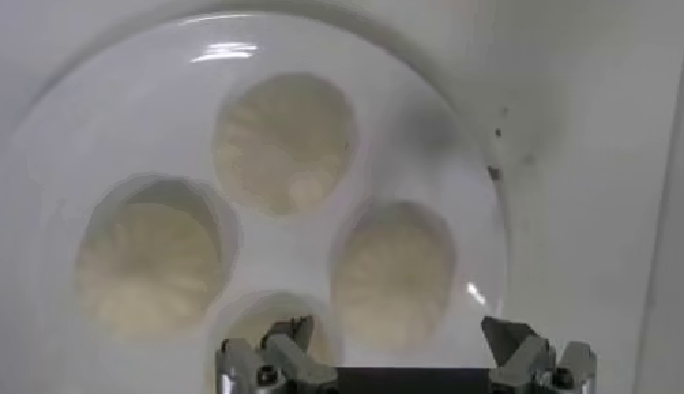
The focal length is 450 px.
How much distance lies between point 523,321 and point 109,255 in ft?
0.907

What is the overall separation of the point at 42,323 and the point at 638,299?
405 mm

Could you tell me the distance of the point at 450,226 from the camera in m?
0.298

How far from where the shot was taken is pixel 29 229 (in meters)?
0.263

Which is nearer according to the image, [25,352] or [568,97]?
[25,352]

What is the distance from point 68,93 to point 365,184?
17.5 centimetres

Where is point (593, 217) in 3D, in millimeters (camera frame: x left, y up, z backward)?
(-187, -15, -316)

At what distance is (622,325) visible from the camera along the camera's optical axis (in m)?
0.318

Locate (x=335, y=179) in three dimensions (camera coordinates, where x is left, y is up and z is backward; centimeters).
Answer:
(0.3, 1.1, -29.1)

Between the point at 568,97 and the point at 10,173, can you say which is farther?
the point at 568,97

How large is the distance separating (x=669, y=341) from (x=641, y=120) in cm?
17.4

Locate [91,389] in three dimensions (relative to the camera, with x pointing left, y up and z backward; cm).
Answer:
(14.9, -11.5, -27.3)

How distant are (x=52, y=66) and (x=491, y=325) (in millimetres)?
286

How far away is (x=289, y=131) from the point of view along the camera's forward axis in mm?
285

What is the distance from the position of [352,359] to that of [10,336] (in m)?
0.201

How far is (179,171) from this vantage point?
277 millimetres

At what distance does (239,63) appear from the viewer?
0.907ft

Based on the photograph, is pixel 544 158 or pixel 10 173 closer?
pixel 10 173

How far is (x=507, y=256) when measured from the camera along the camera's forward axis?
0.997ft

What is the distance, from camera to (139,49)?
0.862 feet

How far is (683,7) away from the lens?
323 millimetres
